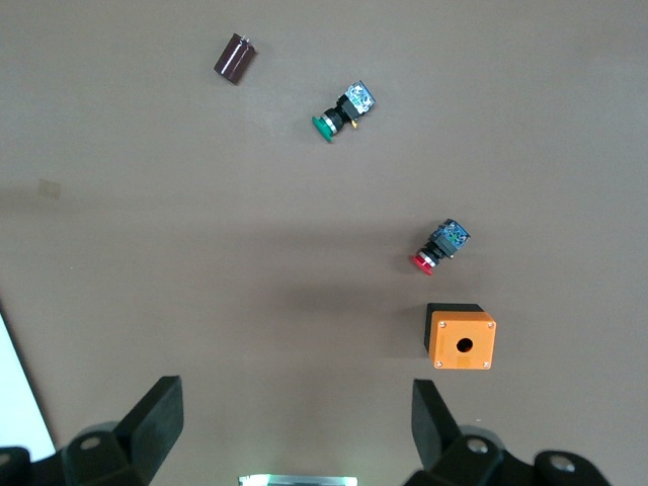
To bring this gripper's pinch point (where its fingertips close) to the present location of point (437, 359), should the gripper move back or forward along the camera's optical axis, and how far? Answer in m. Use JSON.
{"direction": "forward", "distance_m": 0.365}

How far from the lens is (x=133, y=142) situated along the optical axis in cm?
52.9

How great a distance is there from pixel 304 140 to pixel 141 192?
0.240 m

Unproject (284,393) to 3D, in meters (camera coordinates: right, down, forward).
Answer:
(-0.067, 0.233, 0.612)

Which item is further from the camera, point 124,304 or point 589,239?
point 124,304

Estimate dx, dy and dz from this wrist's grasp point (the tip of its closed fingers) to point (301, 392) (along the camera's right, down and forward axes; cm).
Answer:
(-2.9, 17.1, 44.7)

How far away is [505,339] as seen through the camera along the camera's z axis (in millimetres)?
584

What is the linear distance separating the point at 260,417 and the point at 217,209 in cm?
33.8

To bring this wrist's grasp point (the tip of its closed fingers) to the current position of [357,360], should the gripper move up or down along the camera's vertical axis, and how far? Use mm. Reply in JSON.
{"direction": "down", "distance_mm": 118}

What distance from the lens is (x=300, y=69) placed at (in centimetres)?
50.3

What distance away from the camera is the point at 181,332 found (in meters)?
0.592

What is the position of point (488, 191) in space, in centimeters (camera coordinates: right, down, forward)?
(22.2, -7.2, 53.4)

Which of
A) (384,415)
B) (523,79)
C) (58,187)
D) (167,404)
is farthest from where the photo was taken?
(384,415)

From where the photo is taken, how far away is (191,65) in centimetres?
50.5

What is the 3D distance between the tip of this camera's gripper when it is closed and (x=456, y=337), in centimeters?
40.3

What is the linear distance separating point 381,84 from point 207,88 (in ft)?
0.746

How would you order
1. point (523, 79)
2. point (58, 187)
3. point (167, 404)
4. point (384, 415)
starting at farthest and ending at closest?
point (384, 415), point (58, 187), point (523, 79), point (167, 404)

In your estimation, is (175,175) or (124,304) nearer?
(175,175)

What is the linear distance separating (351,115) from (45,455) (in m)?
0.726

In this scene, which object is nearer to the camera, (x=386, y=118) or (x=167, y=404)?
(x=167, y=404)

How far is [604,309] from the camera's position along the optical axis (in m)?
0.569

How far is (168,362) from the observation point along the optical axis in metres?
0.604

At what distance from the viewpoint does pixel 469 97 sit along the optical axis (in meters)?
0.507

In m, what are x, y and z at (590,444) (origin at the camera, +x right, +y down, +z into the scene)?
(0.423, 0.321, 0.621)

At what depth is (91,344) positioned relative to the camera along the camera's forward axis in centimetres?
60.0

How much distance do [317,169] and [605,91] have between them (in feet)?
1.271

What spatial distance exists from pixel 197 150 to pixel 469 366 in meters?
0.469
